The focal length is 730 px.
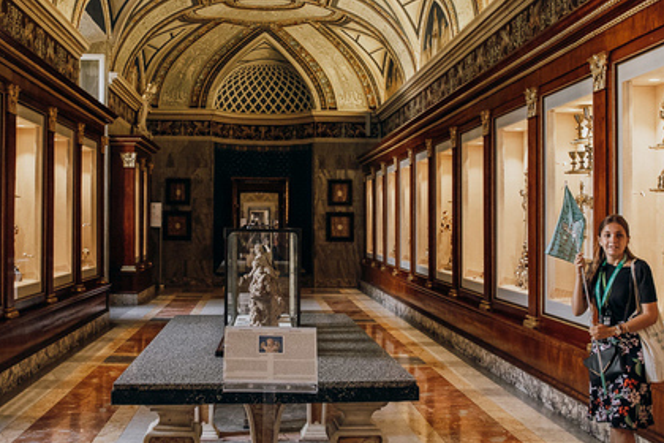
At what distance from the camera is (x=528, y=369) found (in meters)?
7.79

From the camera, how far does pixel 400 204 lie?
50.5 ft

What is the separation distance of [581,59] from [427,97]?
27.5 feet

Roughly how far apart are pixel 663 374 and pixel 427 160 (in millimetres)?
8963

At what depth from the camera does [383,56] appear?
19.6 m

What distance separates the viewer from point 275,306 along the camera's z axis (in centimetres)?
409

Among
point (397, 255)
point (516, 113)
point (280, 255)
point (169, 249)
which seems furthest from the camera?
point (169, 249)

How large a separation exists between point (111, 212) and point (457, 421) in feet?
38.5

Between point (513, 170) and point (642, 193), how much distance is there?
3035 millimetres

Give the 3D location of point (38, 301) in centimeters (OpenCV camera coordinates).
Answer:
(-362, 99, 883)

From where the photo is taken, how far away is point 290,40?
20.1 m

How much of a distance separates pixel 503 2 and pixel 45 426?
24.4ft

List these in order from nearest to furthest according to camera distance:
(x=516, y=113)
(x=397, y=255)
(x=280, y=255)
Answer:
(x=280, y=255) < (x=516, y=113) < (x=397, y=255)

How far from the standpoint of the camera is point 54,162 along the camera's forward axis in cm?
973

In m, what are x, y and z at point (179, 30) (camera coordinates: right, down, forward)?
(-4.04, -5.02, 19.15)

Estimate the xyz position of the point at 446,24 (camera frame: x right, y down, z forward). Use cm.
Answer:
(206, -355, 1337)

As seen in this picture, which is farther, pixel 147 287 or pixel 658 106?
pixel 147 287

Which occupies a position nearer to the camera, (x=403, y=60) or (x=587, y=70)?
(x=587, y=70)

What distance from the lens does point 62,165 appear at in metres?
10.5

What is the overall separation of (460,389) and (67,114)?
645cm

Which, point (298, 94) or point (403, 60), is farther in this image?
point (298, 94)

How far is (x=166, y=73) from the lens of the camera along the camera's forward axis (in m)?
20.5

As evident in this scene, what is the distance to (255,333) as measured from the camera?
3435mm
